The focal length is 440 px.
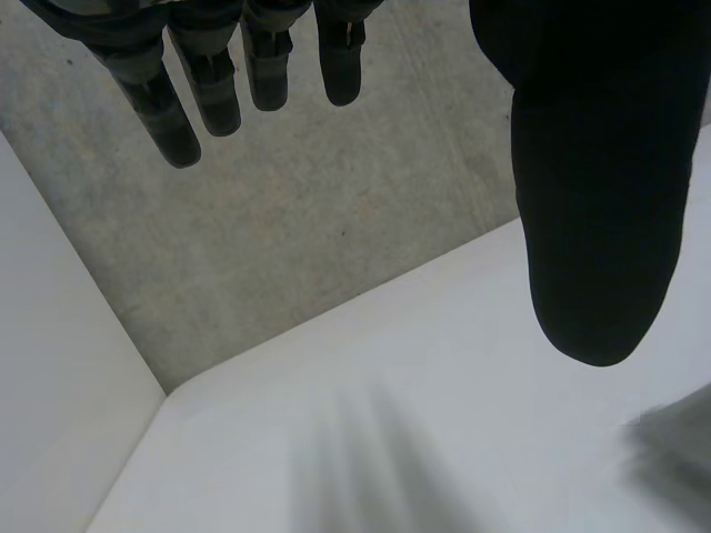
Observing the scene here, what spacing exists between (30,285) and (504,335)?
0.52 m

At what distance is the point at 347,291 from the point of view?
69.1 centimetres

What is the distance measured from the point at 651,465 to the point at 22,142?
0.76 m

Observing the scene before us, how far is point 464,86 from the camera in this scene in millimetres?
657

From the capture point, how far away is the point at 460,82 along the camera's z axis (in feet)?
2.15

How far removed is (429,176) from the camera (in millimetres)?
675

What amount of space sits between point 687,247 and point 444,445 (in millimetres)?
289

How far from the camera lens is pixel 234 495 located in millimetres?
350

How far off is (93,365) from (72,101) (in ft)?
1.17

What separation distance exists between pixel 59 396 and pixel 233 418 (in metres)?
0.19

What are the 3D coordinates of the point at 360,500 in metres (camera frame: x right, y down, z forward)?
(0.003, 0.151, 0.283)

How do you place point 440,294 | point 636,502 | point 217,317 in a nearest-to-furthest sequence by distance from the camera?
point 636,502, point 440,294, point 217,317

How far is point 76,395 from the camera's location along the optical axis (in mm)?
487

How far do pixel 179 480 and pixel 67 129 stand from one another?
0.49 meters

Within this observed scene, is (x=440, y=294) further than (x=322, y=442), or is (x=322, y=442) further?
(x=440, y=294)

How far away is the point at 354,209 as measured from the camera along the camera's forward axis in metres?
0.67

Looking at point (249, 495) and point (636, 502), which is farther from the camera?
point (249, 495)

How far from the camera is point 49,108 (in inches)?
22.99

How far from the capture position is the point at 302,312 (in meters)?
0.69

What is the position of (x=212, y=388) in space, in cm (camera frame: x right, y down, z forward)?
(-19.7, 16.2, 59.7)

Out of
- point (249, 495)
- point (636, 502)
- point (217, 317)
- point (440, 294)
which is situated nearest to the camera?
point (636, 502)

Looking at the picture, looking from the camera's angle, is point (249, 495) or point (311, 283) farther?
point (311, 283)

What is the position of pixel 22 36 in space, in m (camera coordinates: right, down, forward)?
(-0.434, -0.305, 0.563)
